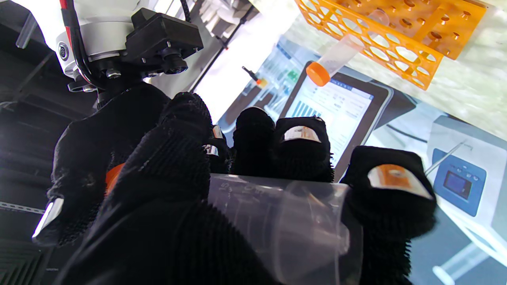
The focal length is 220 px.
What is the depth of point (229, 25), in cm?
146.5
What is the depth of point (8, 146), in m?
2.91
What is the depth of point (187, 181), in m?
0.07
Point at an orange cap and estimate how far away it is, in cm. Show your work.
Position in the image: (317, 73)
Edges: (309, 65), (327, 83)
Size in the image = sqrt((327 - 309)^2 + (83 - 65)^2) = 25 px
Physical size: about 3.3 cm
Distance from the camera = focal length * physical size / size in the image = 220 * 3.3 / 25 = 29.0 cm
